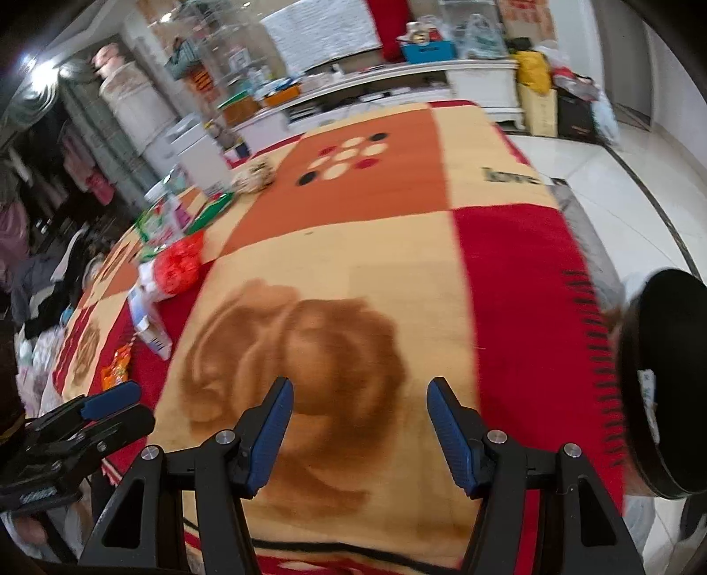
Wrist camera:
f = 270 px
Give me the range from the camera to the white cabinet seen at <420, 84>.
The depth is 123.2 cm.

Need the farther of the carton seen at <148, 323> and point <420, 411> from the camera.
The carton seen at <148, 323>, I'd say.

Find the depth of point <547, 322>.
Close to 13.0 cm.

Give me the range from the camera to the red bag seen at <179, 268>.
About 24.0 cm from the camera.

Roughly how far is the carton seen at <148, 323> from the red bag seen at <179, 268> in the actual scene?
That's roughly 6.8 cm.

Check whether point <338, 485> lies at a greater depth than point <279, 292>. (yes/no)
no

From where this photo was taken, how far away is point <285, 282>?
Maybe 21.9 cm.

